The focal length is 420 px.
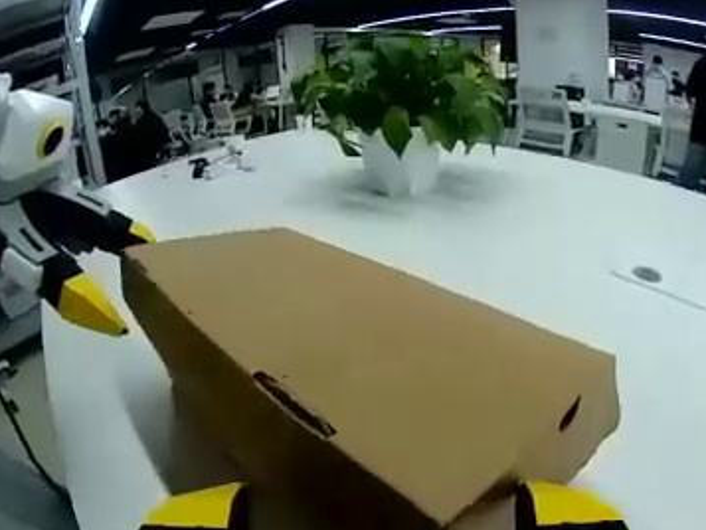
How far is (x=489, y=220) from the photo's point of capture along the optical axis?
1.986 feet

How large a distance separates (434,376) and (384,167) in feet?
2.088

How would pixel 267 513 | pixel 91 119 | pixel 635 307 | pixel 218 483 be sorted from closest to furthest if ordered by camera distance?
pixel 267 513
pixel 218 483
pixel 635 307
pixel 91 119

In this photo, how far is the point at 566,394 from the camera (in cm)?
12.5

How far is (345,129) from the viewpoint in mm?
753

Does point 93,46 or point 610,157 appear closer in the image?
point 610,157

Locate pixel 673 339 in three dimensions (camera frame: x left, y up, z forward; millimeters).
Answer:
(-306, -63, 309)

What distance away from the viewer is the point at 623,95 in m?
4.262

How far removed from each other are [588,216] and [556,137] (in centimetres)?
283.0

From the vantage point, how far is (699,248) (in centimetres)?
47.4

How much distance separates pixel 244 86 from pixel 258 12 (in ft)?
4.280

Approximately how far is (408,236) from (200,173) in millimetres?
803

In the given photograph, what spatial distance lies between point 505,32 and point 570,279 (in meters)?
6.134

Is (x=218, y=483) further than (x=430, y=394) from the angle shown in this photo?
Yes

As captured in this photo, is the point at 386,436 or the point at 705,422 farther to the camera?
the point at 705,422

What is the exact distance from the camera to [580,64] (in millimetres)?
4366

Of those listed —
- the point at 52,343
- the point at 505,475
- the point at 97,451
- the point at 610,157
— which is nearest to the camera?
the point at 505,475

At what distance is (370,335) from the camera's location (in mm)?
154

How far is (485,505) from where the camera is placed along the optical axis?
0.091 m

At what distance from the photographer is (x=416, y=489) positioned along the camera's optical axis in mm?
90

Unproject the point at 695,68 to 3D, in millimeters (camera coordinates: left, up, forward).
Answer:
(-2046, 1299, 1700)

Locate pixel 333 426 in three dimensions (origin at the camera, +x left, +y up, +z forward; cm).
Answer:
(0.6, -4.5, 11.1)

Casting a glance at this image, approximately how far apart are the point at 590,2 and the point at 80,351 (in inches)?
241.05
